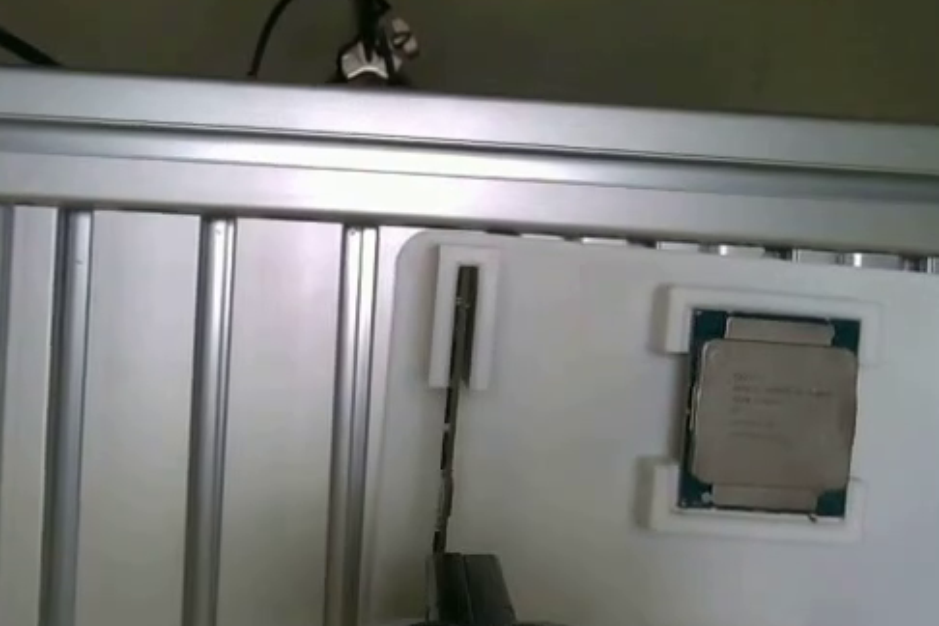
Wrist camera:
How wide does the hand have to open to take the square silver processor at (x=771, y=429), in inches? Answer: 1.7 inches.
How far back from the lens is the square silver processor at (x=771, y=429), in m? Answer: 0.195 meters.
